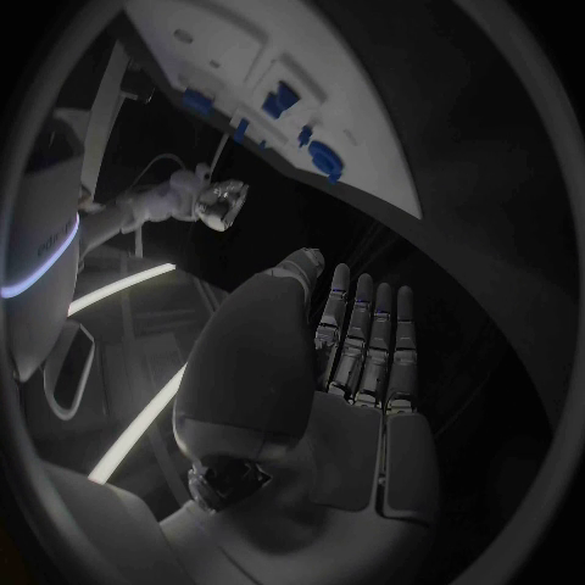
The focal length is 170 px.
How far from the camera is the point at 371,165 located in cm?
15.8

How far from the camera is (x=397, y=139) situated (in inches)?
3.74

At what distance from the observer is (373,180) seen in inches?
7.33

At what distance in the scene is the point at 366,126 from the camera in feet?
0.350
